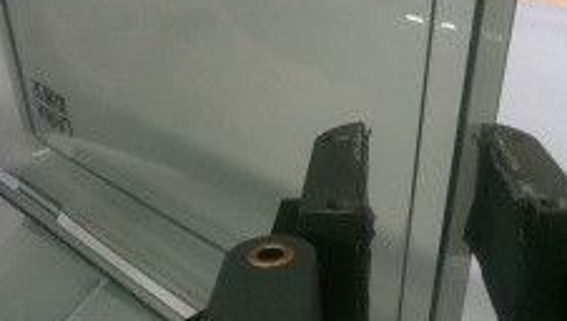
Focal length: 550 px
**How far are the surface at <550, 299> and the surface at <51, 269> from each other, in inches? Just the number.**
7.0

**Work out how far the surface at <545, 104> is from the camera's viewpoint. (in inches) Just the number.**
7.6

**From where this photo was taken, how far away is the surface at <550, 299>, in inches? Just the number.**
2.9

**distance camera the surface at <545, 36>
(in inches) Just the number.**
8.5

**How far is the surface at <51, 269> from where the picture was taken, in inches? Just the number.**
8.1

